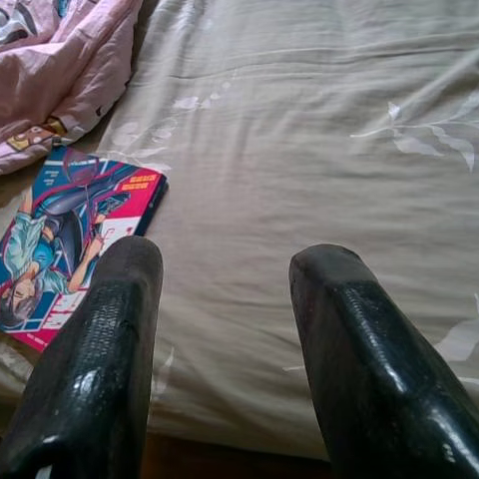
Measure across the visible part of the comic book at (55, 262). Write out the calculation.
Actual span ~ 20.3 cm
Edges: (13, 336), (115, 161)
Span in pixels = sqrt((115 - 13)**2 + (336 - 161)**2) = 203 px
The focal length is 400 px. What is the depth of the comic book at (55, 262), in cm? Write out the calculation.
Depth = focal length * actual span / span in pixels = 400 * 20.3 / 203 = 40.0 cm
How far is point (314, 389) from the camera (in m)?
0.087
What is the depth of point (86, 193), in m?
0.427
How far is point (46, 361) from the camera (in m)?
0.061
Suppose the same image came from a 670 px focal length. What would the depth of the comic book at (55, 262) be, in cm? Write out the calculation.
Depth = focal length * actual span / span in pixels = 670 * 20.3 / 203 = 67.0 cm
